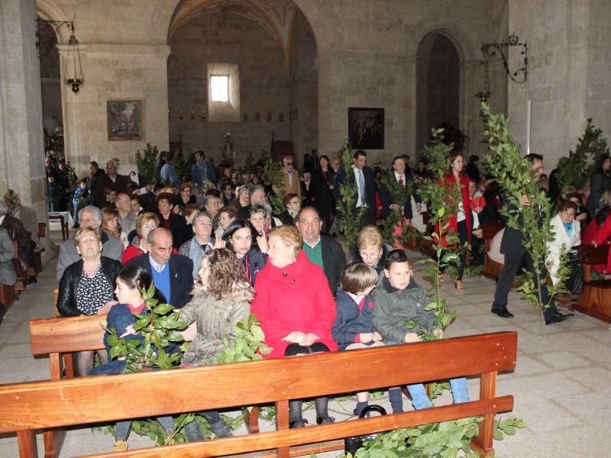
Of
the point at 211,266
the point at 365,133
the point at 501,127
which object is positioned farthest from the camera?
the point at 365,133

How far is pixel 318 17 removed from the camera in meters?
15.9

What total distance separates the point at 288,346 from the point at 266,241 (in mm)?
1597

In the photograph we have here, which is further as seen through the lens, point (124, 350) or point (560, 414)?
point (560, 414)

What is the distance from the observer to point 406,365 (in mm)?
2853

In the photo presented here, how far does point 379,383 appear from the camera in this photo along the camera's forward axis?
9.23ft

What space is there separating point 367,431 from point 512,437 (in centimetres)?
140

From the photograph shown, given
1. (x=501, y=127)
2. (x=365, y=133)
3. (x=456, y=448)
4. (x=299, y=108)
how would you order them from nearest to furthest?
(x=456, y=448)
(x=501, y=127)
(x=365, y=133)
(x=299, y=108)

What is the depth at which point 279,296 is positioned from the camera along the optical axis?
3.73 m

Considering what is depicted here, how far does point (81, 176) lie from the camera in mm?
15273

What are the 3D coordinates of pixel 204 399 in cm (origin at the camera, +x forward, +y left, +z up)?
(260, 47, -79)

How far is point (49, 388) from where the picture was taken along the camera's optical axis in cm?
241

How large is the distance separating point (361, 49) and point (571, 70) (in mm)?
7417

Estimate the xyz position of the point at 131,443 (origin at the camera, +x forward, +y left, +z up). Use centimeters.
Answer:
(378, 116, -144)

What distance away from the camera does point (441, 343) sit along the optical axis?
2895 mm

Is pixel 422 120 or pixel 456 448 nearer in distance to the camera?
pixel 456 448

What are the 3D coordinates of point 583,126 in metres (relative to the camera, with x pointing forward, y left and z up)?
(9.83, -4.95, 1.83)

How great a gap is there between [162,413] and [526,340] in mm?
4056

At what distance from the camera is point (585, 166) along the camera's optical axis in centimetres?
1002

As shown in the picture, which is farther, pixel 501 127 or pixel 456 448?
pixel 501 127

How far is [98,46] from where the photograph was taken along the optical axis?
14.8 m

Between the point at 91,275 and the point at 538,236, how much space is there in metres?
4.18

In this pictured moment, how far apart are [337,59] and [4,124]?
9691 millimetres
